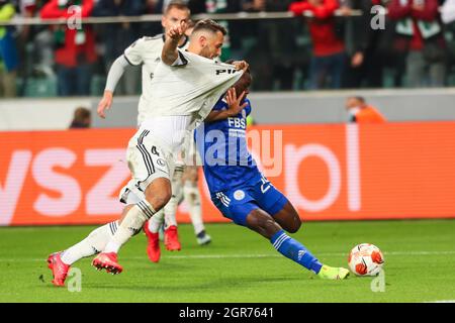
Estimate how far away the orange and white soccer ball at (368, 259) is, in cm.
1035.9
